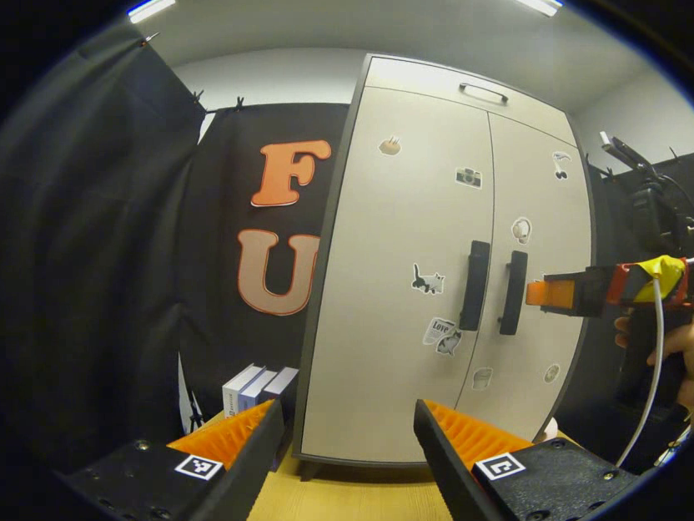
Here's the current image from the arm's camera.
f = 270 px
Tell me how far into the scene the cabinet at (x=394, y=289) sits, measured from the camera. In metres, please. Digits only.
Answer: 0.41
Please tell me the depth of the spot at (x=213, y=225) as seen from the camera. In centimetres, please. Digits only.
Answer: 99
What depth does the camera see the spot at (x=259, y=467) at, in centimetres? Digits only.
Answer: 8
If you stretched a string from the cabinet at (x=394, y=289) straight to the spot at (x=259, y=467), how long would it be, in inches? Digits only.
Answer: 14
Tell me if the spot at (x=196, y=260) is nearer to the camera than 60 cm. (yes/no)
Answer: no
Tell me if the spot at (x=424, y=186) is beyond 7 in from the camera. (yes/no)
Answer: yes
